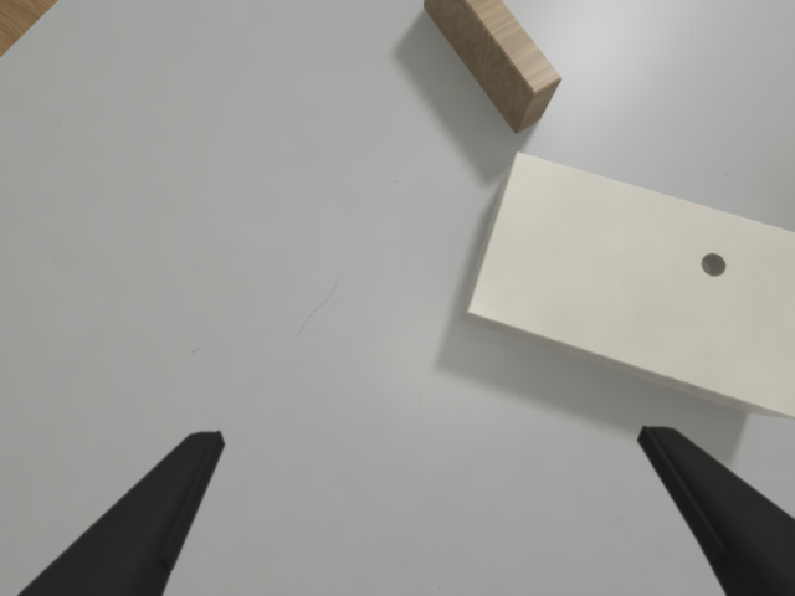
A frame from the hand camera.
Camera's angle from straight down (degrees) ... 10
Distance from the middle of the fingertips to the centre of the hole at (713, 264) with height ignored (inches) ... 5
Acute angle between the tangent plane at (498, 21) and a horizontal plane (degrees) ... 0
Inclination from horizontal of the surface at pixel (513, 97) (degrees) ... 90
